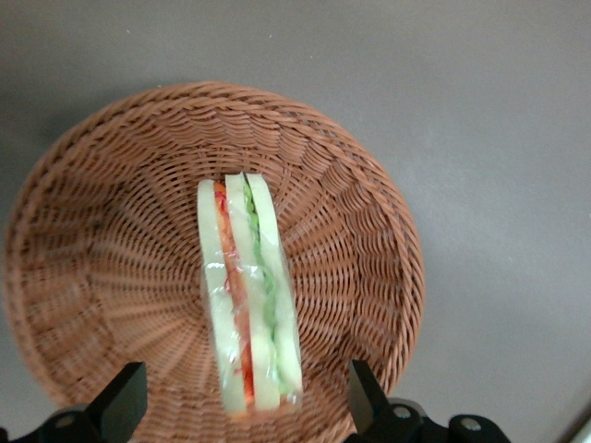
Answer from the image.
Operator: Let me check the distance from the basket @ <112, 232> to the sandwich @ <247, 295>. (in cm) Round it.
Robot: 14cm
Operator: Let me check the distance from pixel <100, 269> to pixel <404, 123>. (in cm) Round it.
Robot: 27cm
Operator: Let me check the distance from pixel <426, 149> to pixel <296, 69>. (in cm) Round it.
Robot: 12cm
Operator: Let me check the distance from pixel <66, 155> to pixel <516, 326>. (in cm) Round it.
Robot: 38cm
Operator: At what distance from the camera does the sandwich @ <247, 295> appear (cm)? Round it.
Robot: 20cm
Operator: Judge whether the basket @ <112, 232> lies more than 40cm away from the camera. Answer yes or no.
Robot: no
